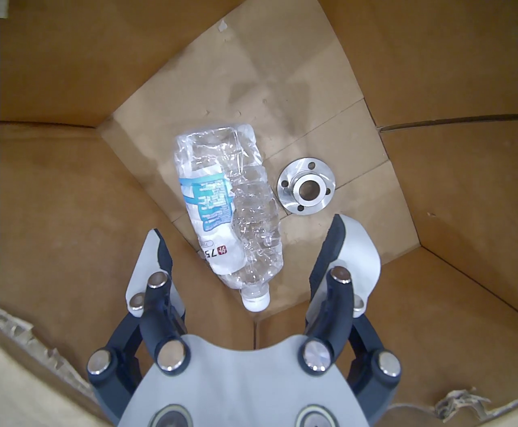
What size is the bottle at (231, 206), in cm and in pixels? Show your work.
Actual size: about 17.8 cm
Edge pixels: (207, 130), (265, 308)
Size in pixels = sqrt((265 - 207)^2 + (308 - 130)^2) = 187 px
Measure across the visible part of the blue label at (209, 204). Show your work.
Actual size: about 4.2 cm
Edge pixels: (201, 177), (216, 227)
Size in pixels = sqrt((216 - 201)^2 + (227 - 177)^2) = 52 px
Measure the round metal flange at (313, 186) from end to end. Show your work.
Actual size: about 5.7 cm
Edge pixels: (277, 186), (335, 186)
Size in pixels = 335 - 277 = 58 px
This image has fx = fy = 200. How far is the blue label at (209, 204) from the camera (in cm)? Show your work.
Depth = focal length * actual size / size in pixels = 200 * 4.2 / 52 = 16.2 cm
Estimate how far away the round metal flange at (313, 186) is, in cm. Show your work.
Depth = focal length * actual size / size in pixels = 200 * 5.7 / 58 = 19.7 cm
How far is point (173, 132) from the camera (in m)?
0.188
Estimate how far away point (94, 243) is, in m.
0.127
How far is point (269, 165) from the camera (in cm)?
19.6
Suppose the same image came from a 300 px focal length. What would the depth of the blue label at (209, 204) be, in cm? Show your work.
Depth = focal length * actual size / size in pixels = 300 * 4.2 / 52 = 24.2 cm
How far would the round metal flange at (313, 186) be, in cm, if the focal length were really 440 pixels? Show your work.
Depth = focal length * actual size / size in pixels = 440 * 5.7 / 58 = 43.2 cm
